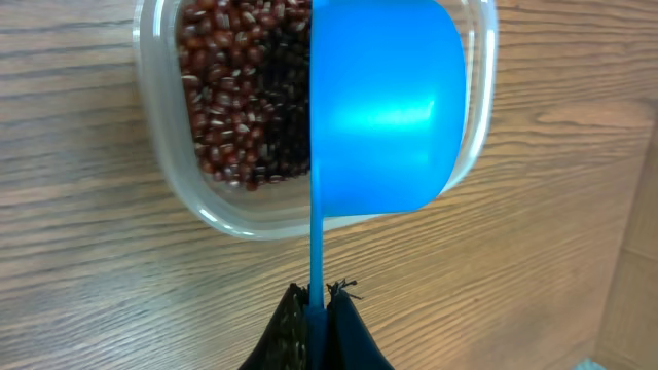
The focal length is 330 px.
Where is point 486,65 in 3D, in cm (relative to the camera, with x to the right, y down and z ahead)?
(8.2, -6.0, 16.8)

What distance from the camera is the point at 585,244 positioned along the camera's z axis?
0.447m

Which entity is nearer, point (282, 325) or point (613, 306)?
point (282, 325)

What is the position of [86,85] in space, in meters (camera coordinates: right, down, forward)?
(-0.113, -0.046, 0.156)

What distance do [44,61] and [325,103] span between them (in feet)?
0.452

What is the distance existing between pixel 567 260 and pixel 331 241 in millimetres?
372

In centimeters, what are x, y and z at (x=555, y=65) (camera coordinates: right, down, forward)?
(21.9, -11.3, 31.4)

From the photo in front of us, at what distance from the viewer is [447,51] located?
0.332 feet

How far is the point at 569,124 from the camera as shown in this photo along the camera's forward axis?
1.154 ft

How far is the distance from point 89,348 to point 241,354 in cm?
9.2

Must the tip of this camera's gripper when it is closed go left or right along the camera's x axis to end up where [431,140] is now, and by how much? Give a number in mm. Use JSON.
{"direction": "right", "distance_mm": 32}

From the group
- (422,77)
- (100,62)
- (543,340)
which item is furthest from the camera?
(543,340)

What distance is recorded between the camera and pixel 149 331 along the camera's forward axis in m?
0.201

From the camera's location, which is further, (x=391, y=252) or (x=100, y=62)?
(x=391, y=252)

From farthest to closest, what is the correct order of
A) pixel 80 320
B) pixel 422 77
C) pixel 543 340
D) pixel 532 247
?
1. pixel 543 340
2. pixel 532 247
3. pixel 80 320
4. pixel 422 77

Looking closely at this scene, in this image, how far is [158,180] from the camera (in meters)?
0.181

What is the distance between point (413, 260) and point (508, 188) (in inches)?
5.03

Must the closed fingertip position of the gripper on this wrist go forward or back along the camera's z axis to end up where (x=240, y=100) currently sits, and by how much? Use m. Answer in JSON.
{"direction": "forward", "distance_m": 0.053}

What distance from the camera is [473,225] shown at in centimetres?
32.0

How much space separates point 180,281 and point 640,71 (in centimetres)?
53.3

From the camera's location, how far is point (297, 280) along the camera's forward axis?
0.793 feet

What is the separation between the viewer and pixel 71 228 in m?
0.168

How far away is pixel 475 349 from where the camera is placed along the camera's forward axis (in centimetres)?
38.7

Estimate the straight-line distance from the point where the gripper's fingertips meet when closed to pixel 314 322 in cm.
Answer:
2.4

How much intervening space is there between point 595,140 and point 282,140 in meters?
0.404

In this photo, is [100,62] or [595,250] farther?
[595,250]

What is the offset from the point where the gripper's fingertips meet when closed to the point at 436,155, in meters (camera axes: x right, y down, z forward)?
(0.034, -0.043, 0.007)
